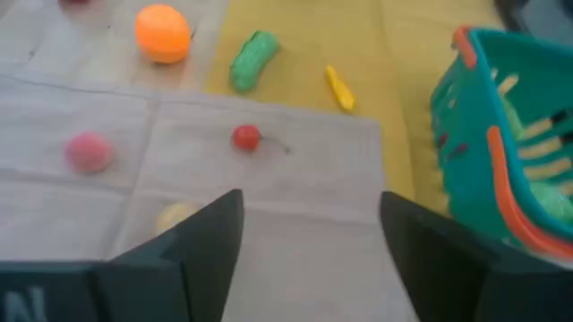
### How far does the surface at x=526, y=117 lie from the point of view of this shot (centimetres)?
35 centimetres

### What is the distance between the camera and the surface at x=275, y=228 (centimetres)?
25 centimetres

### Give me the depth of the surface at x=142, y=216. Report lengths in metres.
0.23 metres

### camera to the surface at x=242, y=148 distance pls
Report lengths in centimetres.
27 centimetres

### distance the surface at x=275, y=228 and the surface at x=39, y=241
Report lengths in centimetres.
17 centimetres

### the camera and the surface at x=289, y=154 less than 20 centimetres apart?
no

